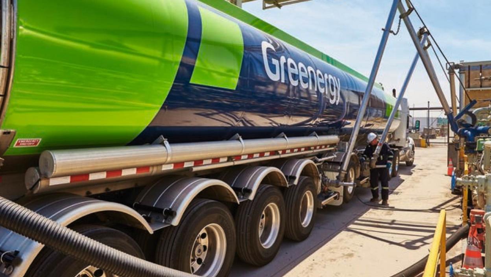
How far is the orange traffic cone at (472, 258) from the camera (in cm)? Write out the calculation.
Edges: (472, 244), (472, 268)
True span ≈ 25.4 cm
Span in pixels = 268 - 244 = 24 px
Focal length ≈ 360 px
Distance = focal length * true span / span in pixels = 360 * 25.4 / 24 = 381.0 cm
